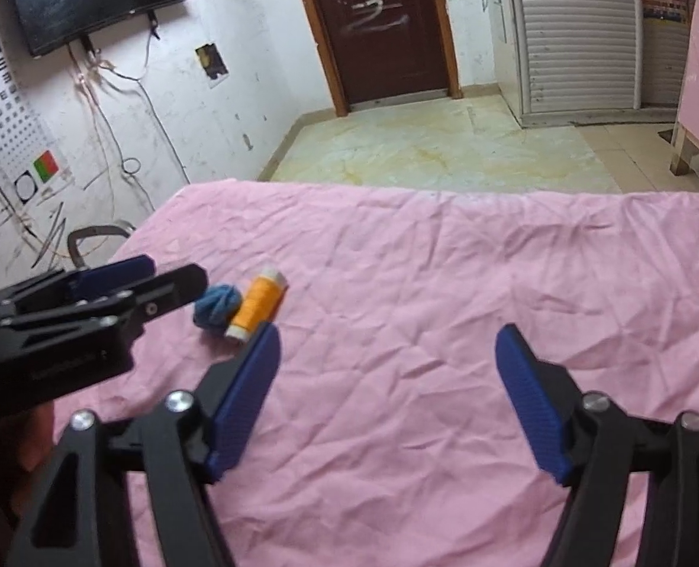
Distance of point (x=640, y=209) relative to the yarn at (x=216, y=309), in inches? ~11.5 in
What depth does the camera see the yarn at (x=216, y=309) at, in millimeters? Close to 219 mm.
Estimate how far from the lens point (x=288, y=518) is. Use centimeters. Depth: 14.1 cm.
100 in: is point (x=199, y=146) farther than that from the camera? No
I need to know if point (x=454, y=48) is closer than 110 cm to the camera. No
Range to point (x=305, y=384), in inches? The depth is 7.6 in.
